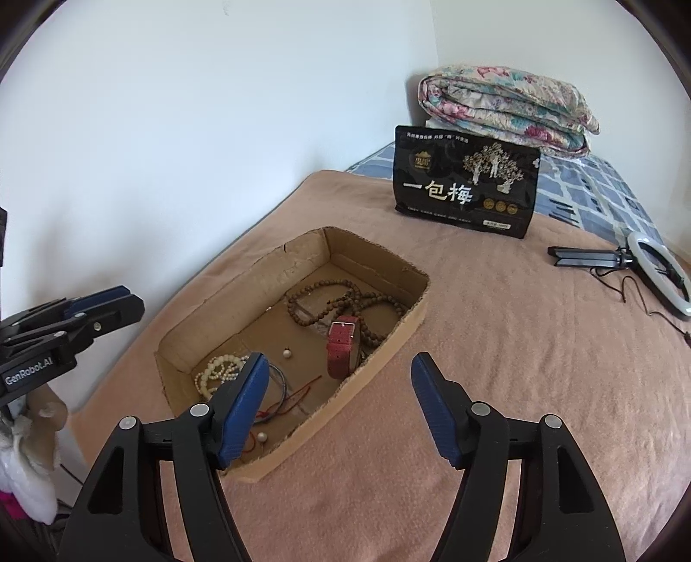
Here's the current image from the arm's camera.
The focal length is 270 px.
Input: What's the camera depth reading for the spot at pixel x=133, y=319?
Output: 13.5 centimetres.
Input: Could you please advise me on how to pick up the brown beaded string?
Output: Grip it gently by a few beads and lift slowly so that the string doesn't snag or snap.
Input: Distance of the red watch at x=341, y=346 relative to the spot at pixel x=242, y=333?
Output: 15.2 centimetres.
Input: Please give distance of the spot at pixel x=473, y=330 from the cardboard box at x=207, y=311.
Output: 29.8 centimetres.
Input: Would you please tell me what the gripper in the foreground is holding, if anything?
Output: The gripper isn't holding anything, as its jaws are open and empty.
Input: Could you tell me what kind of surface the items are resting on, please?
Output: A bed with a pinkish-tan blanket
